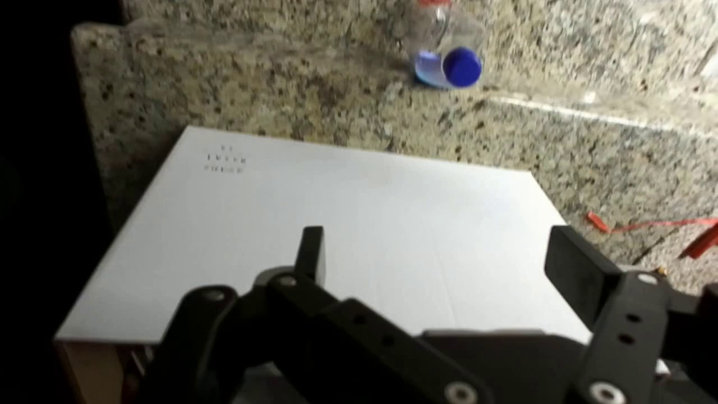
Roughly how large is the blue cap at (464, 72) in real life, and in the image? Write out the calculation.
True span ≈ 3.4 cm
Edges: (453, 49), (471, 85)
Apparent span = √((471 - 453)² + (85 - 49)²) = 40 px
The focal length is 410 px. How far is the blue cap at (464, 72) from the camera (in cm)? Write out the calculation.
Depth = focal length × true span / apparent span = 410 × 3.4 / 40 = 34.9 cm
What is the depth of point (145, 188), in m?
0.47
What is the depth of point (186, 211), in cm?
32.4
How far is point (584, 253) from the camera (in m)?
0.14
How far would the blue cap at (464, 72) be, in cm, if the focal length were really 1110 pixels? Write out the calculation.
Depth = focal length × true span / apparent span = 1110 × 3.4 / 40 = 94.3 cm
